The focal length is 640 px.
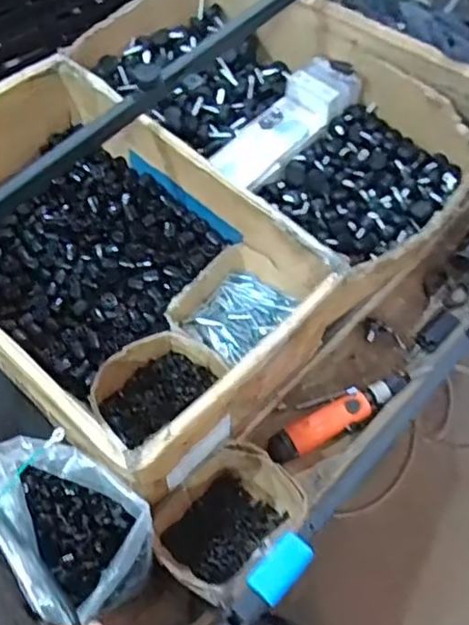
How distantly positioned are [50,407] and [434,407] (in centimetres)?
108.4

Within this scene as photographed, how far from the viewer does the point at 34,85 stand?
90.7 cm

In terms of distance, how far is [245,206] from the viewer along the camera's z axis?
2.663 ft

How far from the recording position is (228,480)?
30.88 inches

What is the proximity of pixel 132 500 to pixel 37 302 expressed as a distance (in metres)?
0.360

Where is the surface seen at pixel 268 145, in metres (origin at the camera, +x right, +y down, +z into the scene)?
(0.051, -0.254, 0.987)

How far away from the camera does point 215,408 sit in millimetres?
656

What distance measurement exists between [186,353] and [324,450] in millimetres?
227

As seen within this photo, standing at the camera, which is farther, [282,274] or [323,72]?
[323,72]

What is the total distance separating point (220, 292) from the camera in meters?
0.878

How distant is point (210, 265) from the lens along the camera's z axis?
0.844m

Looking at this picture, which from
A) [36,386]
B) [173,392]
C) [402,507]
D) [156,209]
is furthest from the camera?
[402,507]

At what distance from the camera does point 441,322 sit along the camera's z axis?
934 millimetres

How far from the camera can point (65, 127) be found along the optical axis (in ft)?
3.169

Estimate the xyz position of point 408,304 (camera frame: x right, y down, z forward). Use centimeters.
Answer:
(25.8, -1.1, 96.1)

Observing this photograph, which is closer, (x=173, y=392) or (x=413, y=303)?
(x=173, y=392)

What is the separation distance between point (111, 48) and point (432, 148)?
1.705 feet

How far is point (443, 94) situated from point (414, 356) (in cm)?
38.8

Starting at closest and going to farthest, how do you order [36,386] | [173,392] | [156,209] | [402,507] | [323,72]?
1. [36,386]
2. [173,392]
3. [156,209]
4. [323,72]
5. [402,507]

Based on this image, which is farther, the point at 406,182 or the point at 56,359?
the point at 406,182

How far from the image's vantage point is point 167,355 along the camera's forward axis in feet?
2.668

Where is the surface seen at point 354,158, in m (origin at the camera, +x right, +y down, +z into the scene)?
(0.179, -0.231, 0.979)

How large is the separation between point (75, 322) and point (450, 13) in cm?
70.3
